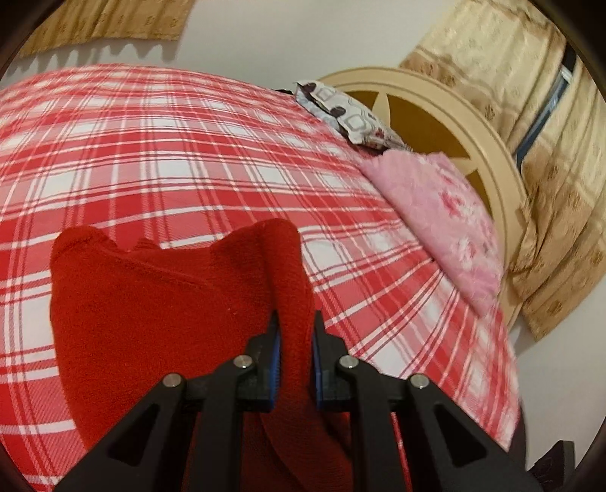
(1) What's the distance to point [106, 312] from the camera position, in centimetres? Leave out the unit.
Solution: 10.0
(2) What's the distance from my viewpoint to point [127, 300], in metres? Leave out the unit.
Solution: 0.112
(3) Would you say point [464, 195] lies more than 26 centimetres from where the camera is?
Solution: Yes
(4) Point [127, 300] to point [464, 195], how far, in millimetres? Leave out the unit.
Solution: 838
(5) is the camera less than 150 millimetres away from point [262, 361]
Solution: Yes
